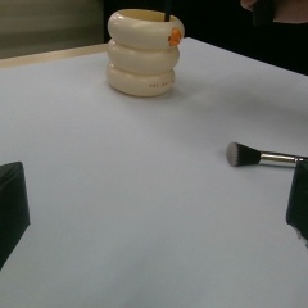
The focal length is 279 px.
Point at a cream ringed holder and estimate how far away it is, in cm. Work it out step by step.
Position in the image: (143, 53)
Edges: (106, 49), (179, 57)
Size in the image = √((179 - 106)² + (57 - 49)²) = 73 px
Physical size ≈ 9.7 cm
Depth = focal length · physical size / size in the image = 279 · 9.7 / 73 = 37.1 cm
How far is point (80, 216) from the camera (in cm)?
20.9
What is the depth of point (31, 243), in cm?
18.6
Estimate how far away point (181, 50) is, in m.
0.603
